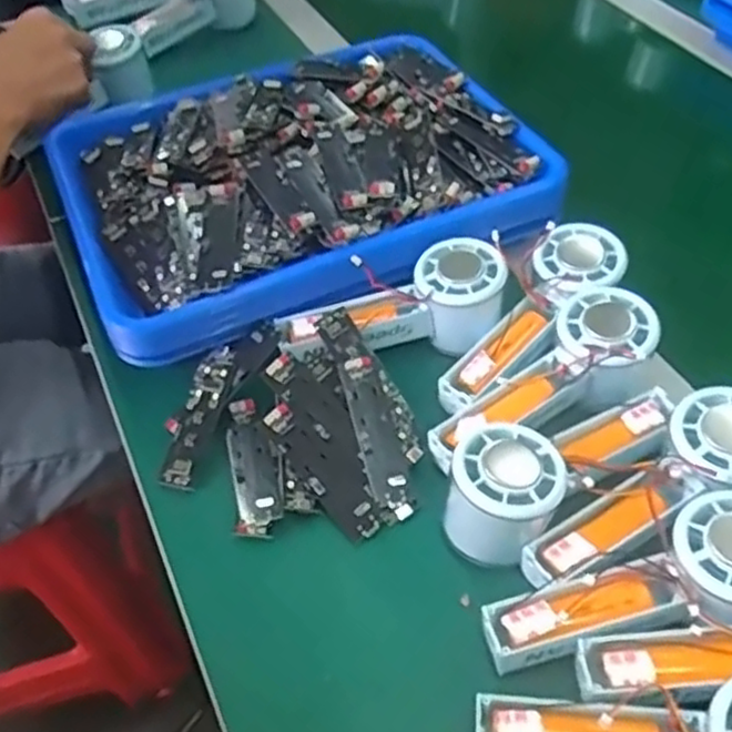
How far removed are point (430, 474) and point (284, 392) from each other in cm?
10.1

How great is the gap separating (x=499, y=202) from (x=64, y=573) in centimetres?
68.7

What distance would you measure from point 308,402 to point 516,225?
0.199m

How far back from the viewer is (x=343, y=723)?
0.367m

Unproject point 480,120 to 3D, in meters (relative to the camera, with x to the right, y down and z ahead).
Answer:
(0.086, -0.184, 0.571)

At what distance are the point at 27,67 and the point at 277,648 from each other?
46.9 centimetres

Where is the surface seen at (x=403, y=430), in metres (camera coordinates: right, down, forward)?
(0.022, 0.039, 0.457)

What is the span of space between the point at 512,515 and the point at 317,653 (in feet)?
0.401

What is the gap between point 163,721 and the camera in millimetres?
1020

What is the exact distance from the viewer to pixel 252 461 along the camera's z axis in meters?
0.446

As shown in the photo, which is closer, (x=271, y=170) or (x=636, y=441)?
(x=636, y=441)

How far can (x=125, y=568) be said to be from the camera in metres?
0.960

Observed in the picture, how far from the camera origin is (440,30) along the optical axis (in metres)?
0.953

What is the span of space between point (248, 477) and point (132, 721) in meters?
0.738

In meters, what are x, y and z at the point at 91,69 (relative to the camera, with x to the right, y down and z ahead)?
(-0.239, -0.258, 0.662)

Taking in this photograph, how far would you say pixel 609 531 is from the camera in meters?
0.394

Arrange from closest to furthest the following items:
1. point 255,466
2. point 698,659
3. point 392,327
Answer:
1. point 698,659
2. point 255,466
3. point 392,327

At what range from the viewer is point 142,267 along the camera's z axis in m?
0.504

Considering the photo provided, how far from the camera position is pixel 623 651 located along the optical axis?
0.353 m

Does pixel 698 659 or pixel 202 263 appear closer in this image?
pixel 698 659

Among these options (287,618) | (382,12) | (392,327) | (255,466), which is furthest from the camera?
(382,12)

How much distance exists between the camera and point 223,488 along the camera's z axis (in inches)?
17.39
